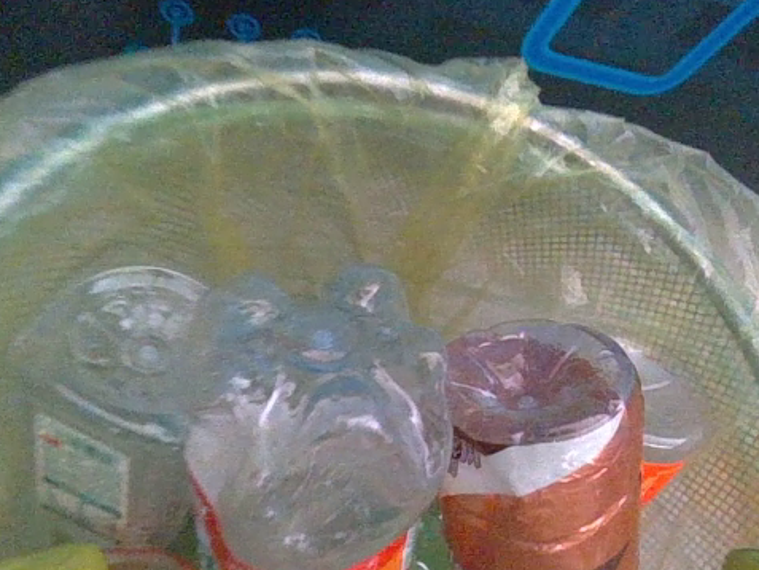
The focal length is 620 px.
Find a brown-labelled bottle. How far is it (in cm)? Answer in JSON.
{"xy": [543, 503], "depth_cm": 14.3}
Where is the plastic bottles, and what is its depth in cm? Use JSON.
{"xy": [116, 390], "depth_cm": 16.3}
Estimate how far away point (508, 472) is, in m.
0.14
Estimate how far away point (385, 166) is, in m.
0.21
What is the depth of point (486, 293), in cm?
26.7
